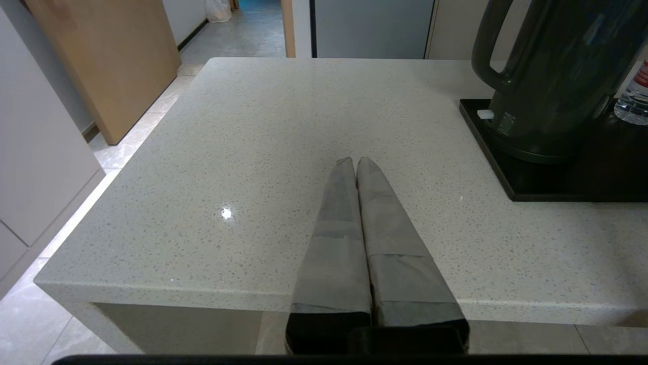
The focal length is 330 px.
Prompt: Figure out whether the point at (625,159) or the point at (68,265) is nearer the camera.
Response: That's the point at (68,265).

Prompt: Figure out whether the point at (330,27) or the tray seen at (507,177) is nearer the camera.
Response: That's the tray seen at (507,177).

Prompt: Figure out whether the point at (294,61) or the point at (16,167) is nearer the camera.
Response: That's the point at (294,61).

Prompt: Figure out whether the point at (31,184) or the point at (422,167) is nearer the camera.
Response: That's the point at (422,167).

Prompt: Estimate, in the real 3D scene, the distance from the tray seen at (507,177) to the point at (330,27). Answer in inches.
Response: 57.5 inches or so.

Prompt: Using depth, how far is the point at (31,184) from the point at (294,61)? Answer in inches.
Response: Around 45.4 inches, point to point.

